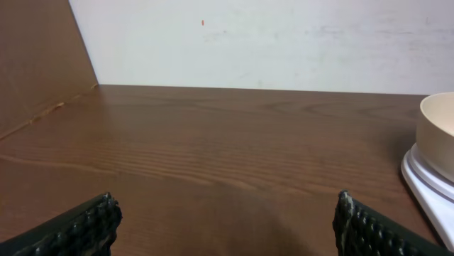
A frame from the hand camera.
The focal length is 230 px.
- The bowl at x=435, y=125 is on the left or the right of the end effector?
- right
- From the fingertips, how far forward (along the gripper axis) is the bowl?
- about 15.0 centimetres
- Is the scale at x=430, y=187 rightward of where the gripper currently is? Answer yes or no.
- yes
- Guess how far the scale is from the lens.
- about 27.1 centimetres
